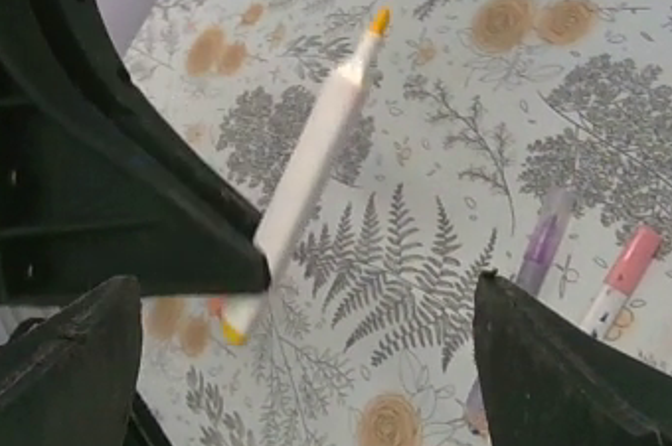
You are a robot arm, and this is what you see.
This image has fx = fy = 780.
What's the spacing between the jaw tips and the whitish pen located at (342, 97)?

~76 mm.

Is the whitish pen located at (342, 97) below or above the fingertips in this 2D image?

Above.

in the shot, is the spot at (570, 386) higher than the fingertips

No.

